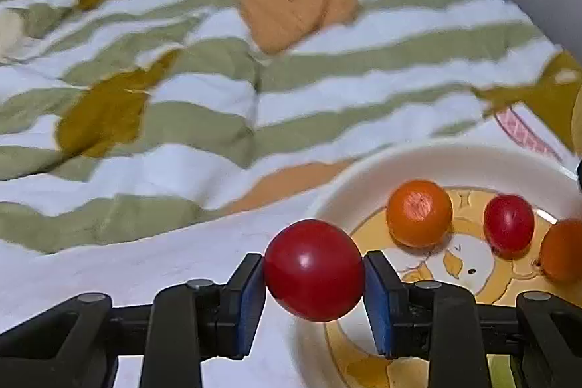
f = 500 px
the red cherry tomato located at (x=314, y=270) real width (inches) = 1.1
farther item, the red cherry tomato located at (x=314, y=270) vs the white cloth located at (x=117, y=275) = white cloth
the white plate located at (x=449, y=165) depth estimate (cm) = 29.5
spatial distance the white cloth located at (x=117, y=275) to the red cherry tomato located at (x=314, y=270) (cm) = 18.7
